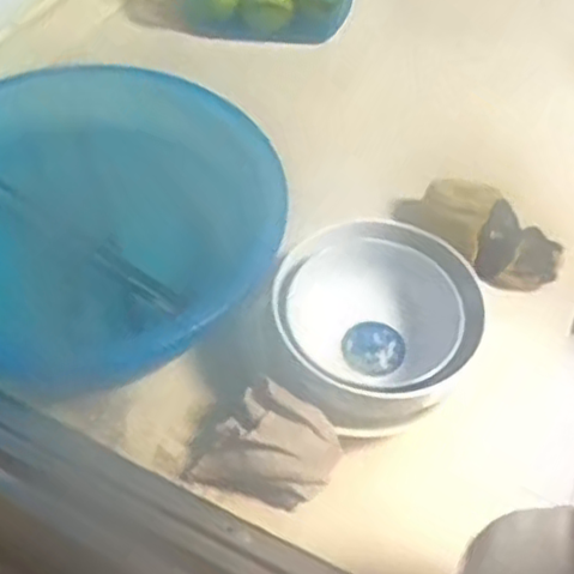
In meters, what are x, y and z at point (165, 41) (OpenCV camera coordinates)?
(-0.140, -0.283, 0.892)

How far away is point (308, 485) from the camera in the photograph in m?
0.52

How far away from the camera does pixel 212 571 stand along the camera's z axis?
53.2 cm

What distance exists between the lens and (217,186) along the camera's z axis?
0.63 m

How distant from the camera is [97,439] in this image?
22.09 inches

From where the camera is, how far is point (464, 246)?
0.67m

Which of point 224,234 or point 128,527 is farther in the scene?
point 224,234

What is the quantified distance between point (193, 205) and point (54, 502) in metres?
0.25

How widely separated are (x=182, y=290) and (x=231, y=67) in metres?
0.40

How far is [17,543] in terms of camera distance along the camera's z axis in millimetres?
629

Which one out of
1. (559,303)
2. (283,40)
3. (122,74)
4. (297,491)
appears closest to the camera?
(297,491)

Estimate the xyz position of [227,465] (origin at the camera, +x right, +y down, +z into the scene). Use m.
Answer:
(-0.040, 0.119, 0.529)

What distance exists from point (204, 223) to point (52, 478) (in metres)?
0.22

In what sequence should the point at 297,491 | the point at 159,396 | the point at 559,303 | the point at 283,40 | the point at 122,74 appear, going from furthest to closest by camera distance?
the point at 559,303
the point at 283,40
the point at 122,74
the point at 159,396
the point at 297,491

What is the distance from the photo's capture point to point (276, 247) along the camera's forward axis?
22.73 inches

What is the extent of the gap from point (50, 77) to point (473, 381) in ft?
4.08

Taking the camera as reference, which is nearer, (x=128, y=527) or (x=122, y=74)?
(x=128, y=527)

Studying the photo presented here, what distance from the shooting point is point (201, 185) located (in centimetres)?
64.0

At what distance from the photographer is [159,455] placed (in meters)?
0.56

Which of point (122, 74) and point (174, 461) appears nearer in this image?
point (174, 461)

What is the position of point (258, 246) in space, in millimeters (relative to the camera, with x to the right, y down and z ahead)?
(-22, -31, 590)

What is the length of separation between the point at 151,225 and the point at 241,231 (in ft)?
0.29

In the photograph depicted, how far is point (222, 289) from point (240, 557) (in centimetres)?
19.1
